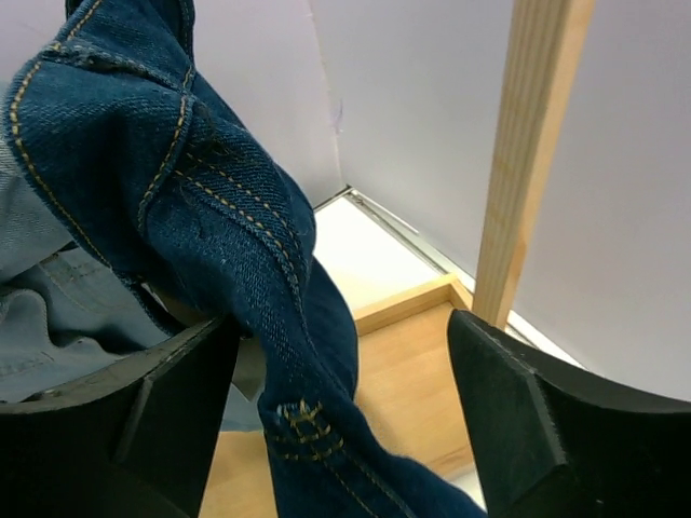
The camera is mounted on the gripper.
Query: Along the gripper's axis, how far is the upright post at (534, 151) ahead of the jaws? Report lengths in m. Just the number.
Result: 0.149
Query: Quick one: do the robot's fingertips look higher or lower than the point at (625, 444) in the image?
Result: higher
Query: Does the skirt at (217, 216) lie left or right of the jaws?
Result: left
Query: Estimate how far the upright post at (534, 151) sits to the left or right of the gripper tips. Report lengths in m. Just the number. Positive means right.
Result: +0.128
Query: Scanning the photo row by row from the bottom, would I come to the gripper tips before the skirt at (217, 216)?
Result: yes
